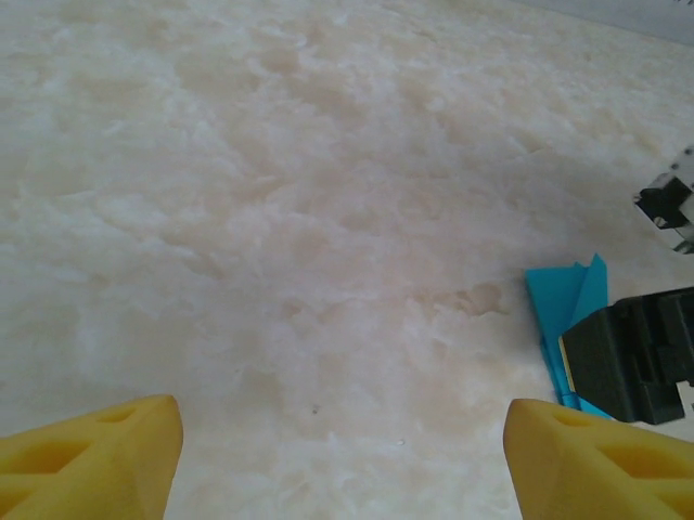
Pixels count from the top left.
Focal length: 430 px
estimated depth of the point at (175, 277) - 0.278 m.
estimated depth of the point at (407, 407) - 0.278 m.
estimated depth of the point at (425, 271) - 0.329 m.
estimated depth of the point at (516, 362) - 0.314 m.
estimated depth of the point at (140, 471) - 0.077 m.
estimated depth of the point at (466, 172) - 0.388 m.
